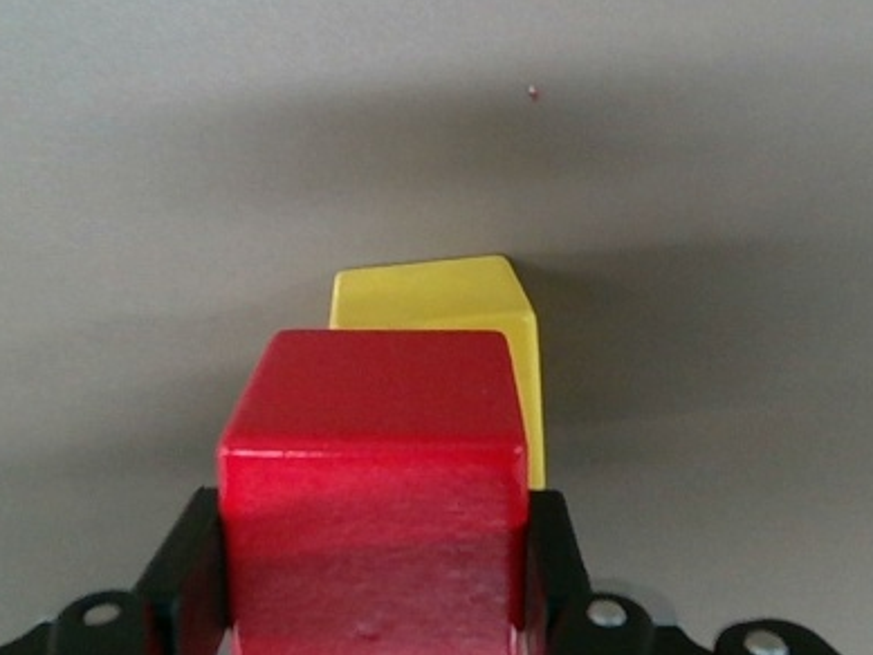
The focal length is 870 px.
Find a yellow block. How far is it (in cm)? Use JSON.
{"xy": [465, 292], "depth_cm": 22.6}
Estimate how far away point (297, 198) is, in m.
0.24
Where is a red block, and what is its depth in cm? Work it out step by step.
Position in the image: (371, 445)
Opposite edges: (223, 514), (526, 510)
Span in pixels = sqrt((526 - 223)**2 + (514 - 510)**2) = 303 px
True span ~ 5.0 cm
Distance from the camera = focal length * true span / span in pixels = 870 * 5.0 / 303 = 14.4 cm
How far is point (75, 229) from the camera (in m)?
0.24
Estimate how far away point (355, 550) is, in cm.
14.5
